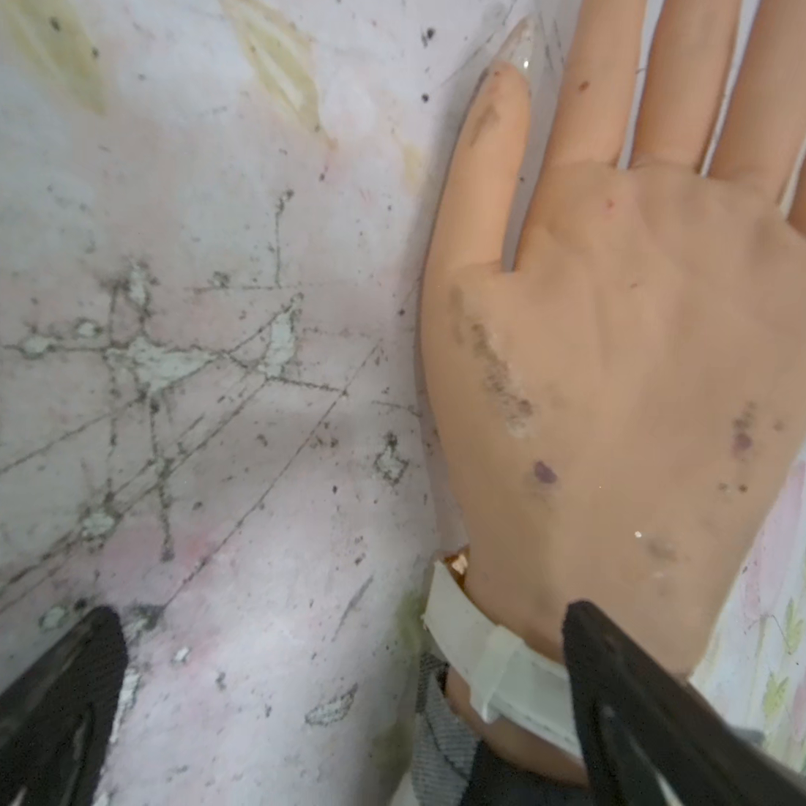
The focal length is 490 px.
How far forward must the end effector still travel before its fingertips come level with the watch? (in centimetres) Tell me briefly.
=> 1.2 cm ahead.
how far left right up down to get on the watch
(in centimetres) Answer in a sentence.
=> I'd say 3.3 cm right and 2.4 cm down.
